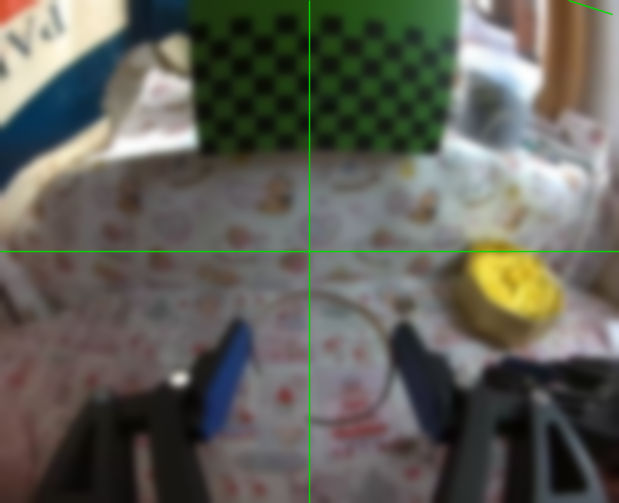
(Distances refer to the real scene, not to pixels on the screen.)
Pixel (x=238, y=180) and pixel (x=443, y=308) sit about 9in from each other.
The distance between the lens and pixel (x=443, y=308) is 10in.
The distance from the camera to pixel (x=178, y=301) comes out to 10in.
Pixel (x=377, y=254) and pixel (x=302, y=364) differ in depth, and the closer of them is pixel (x=302, y=364).
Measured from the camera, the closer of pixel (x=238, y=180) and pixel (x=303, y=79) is pixel (x=303, y=79).
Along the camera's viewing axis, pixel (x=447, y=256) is 11in out.
